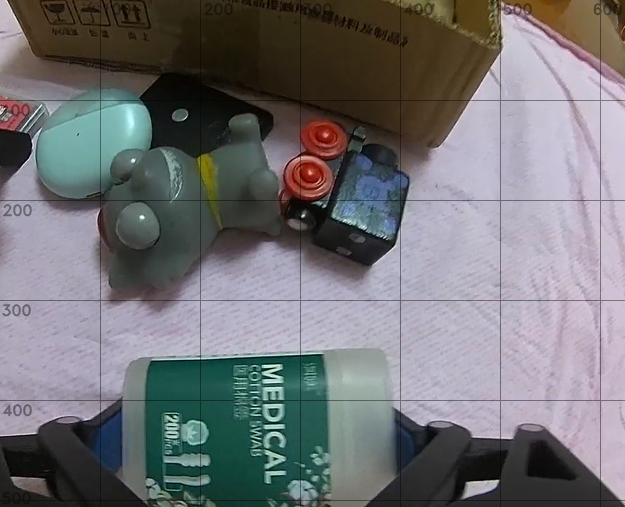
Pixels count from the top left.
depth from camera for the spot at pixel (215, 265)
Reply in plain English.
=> I'd say 16.6 cm.
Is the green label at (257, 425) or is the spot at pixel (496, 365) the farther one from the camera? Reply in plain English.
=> The spot at pixel (496, 365) is the farther one.
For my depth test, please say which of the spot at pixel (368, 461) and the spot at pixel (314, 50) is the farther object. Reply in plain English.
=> The spot at pixel (314, 50) is the more distant one.
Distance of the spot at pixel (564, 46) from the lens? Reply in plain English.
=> Maybe 29.4 cm.
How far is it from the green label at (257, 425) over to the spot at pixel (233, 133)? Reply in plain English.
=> Approximately 10.2 cm.
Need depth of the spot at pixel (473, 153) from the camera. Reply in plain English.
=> Somewhere near 21.3 cm.
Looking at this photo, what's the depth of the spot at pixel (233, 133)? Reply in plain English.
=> It's roughly 14.7 cm from the lens.
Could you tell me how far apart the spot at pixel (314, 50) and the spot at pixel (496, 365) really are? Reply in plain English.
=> Approximately 16.0 cm.
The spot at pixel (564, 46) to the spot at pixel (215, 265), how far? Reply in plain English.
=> About 36.5 cm.
